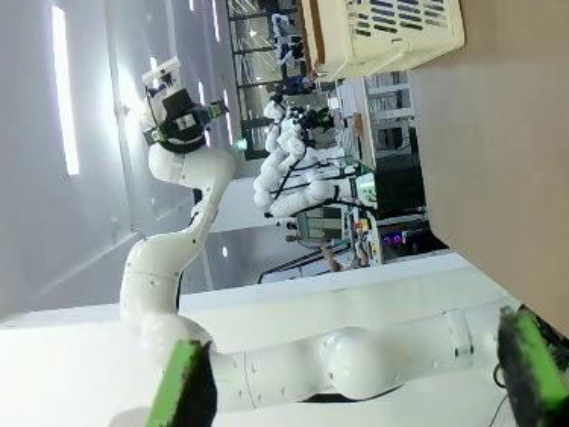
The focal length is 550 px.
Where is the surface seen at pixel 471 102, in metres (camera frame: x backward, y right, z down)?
(-0.718, 0.260, -0.155)

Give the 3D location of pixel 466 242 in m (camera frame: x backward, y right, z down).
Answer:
(-0.856, 0.297, 0.049)

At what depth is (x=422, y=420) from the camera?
1.853 m

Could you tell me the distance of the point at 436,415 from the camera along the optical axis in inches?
72.69

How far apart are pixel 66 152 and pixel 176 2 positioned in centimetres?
293.2

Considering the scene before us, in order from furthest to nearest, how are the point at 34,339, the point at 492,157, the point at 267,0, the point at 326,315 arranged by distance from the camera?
the point at 267,0 > the point at 34,339 > the point at 326,315 > the point at 492,157

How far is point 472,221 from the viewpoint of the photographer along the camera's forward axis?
2.660 feet

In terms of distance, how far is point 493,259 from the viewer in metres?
0.735

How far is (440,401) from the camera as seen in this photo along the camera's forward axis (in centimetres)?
183.4

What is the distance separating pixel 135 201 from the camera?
4.301 meters

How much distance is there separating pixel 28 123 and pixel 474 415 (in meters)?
2.578

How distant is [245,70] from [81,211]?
3365mm

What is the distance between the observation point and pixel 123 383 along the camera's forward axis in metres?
2.005

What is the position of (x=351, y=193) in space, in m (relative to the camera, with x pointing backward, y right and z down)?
(-3.218, 0.396, -0.117)

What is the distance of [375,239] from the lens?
3.303m

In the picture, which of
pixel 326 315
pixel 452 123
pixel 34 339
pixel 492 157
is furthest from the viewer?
pixel 34 339

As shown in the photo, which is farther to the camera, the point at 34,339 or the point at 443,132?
the point at 34,339

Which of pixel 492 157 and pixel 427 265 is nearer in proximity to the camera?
pixel 492 157

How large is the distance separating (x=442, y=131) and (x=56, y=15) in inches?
118.40

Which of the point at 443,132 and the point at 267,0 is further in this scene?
the point at 267,0

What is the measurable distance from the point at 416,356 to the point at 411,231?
308.0cm

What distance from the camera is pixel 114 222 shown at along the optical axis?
3846 millimetres

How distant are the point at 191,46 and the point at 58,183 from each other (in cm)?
315.2
